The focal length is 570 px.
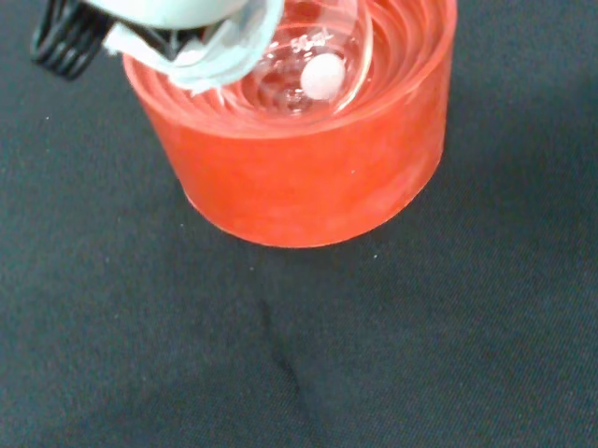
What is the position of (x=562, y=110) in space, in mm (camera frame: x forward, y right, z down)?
(194, 88, -39)

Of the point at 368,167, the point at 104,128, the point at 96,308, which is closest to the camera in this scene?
the point at 368,167

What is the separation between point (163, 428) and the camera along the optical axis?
151mm

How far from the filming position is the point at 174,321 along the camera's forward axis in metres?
0.168

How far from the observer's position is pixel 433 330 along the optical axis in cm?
15.7

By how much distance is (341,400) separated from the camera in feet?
0.491

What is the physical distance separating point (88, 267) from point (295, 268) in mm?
66

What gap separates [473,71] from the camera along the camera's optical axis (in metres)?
0.209

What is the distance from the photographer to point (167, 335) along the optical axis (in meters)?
0.166

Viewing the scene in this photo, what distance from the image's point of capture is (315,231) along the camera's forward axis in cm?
16.8

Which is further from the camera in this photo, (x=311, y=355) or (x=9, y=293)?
(x=9, y=293)

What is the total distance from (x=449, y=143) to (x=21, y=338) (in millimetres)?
148

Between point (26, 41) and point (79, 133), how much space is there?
67 millimetres

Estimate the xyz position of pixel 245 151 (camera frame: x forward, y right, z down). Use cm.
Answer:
(14.1, -1.4, -1.8)

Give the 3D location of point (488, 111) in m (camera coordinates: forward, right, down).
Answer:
(0.198, 0.064, -0.039)

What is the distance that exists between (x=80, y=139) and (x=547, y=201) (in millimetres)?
163

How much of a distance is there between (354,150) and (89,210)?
0.100 m

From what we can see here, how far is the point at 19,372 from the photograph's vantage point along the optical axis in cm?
16.5

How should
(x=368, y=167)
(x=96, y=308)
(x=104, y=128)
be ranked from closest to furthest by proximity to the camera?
(x=368, y=167)
(x=96, y=308)
(x=104, y=128)

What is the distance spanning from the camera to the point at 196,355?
161 millimetres

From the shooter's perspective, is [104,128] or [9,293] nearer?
[9,293]

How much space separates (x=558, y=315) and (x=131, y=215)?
134 millimetres
